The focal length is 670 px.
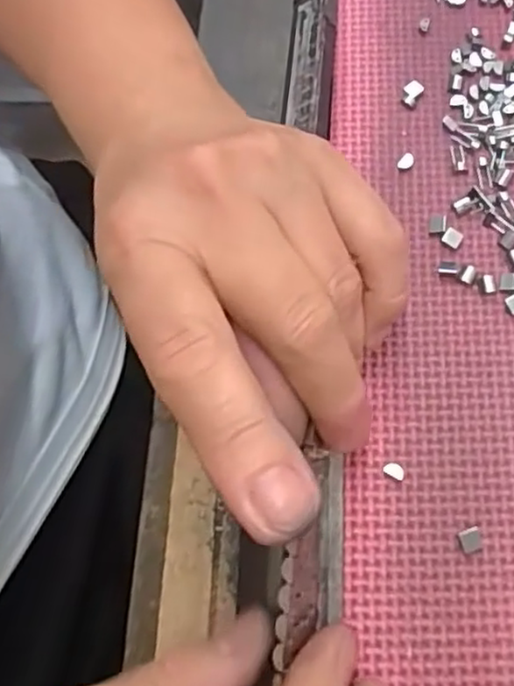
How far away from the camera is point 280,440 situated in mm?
147

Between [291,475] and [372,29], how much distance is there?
0.20 m

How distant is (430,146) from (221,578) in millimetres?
168

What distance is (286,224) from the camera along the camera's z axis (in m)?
0.18

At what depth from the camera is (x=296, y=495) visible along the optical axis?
142 mm

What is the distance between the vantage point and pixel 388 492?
0.22 meters

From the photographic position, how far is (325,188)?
18.5cm

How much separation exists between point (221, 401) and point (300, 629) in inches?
3.33

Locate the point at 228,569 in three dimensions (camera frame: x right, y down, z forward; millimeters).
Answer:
(-6, 72, 237)

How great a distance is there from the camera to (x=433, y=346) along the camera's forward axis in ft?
0.74

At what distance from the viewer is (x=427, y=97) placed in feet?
0.81

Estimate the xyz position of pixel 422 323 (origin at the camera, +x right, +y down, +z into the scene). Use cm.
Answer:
(5.8, -0.8, 22.9)

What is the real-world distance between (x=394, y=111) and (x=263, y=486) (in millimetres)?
169

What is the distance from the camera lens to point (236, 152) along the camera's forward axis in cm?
17.0

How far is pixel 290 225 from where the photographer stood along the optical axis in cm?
17.7

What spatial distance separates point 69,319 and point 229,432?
20.7cm

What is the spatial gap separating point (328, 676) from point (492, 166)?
173 millimetres

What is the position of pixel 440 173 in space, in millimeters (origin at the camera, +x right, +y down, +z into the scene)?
(70, -65, 240)
